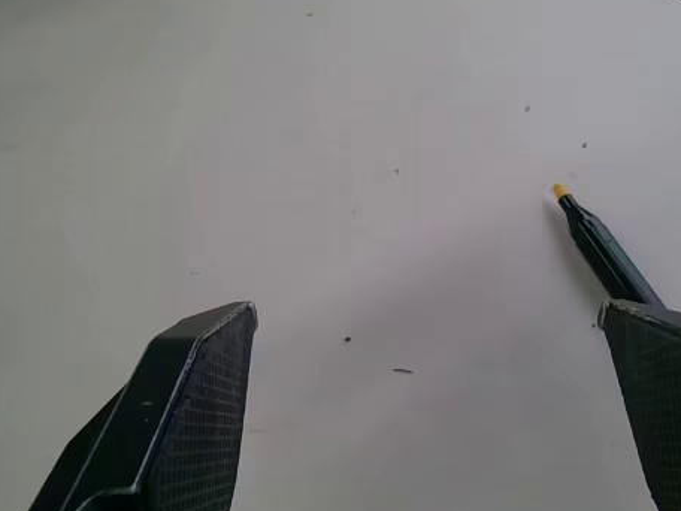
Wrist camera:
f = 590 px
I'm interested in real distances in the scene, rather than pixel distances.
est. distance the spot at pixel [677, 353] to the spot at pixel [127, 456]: 2.7 in.
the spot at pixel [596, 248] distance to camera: 7.4 in.
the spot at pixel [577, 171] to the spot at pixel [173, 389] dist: 7.5 in.
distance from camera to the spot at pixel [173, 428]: 2.5 in.
